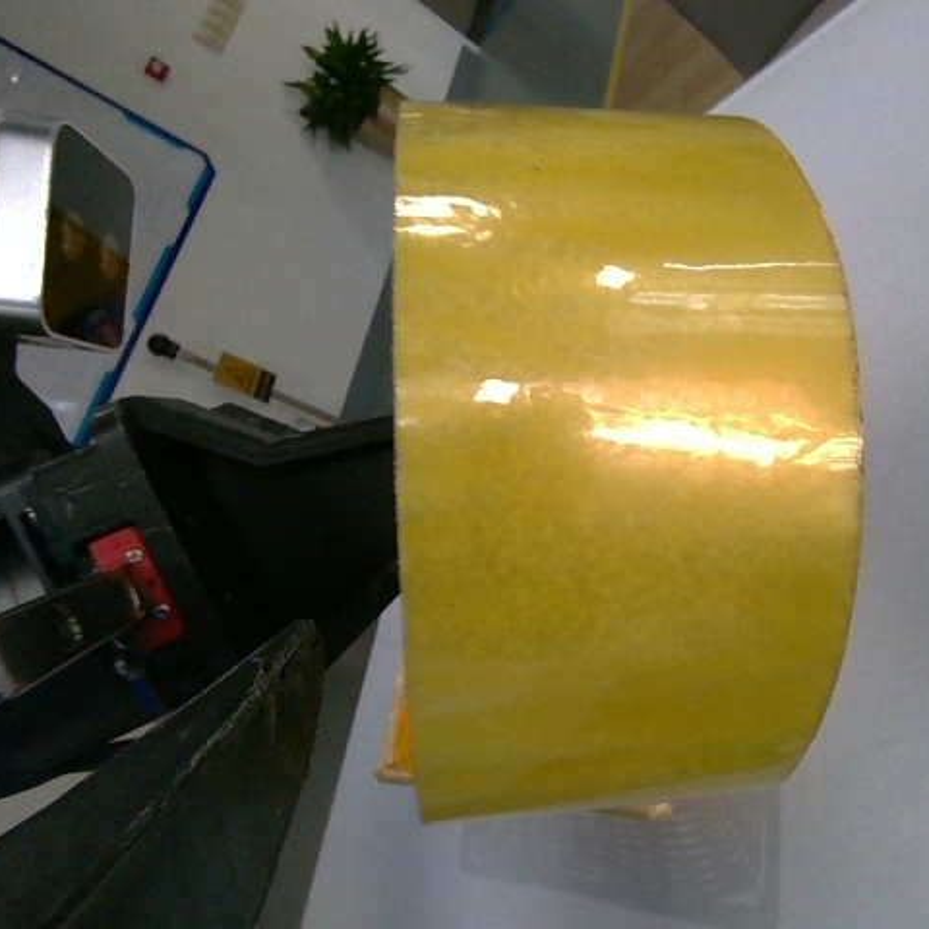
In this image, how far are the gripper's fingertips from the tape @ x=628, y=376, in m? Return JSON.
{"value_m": 0.039}
